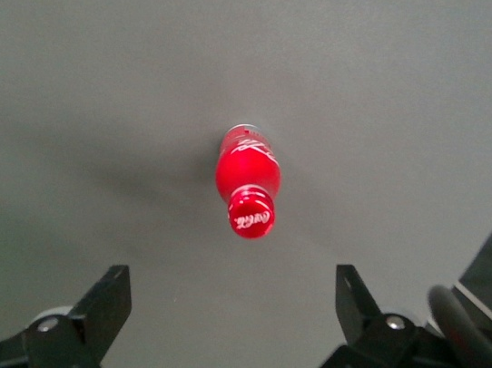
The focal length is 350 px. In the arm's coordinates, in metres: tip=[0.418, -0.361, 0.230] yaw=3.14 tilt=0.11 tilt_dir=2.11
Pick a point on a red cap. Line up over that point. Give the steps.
Red cap: pixel (251, 214)
Spot straight below the gripper: (229, 216)
Gap right in the picture ~ 0.014 m
Gap up in the picture ~ 0.001 m
Picture right, in the arm's axes = (cos(yaw), sin(yaw)) = (cos(3.14), sin(3.14)) = (-1.000, 0.002)
Picture up, in the arm's axes = (-sin(yaw), cos(yaw)) = (-0.002, -1.000)
Move = gap right * picture right + gap up * picture up = 0.014 * (-1.000, 0.002) + 0.001 * (-0.002, -1.000) = (-0.014, -0.001) m
Goal = tip + move = (0.418, -0.361) + (-0.014, -0.001) = (0.404, -0.362) m
Length of the move = sqrt((-0.014)**2 + (-0.001)**2) = 0.014 m
Lined up to begin with (within 0.02 m)? 0.014 < 0.02, so yes
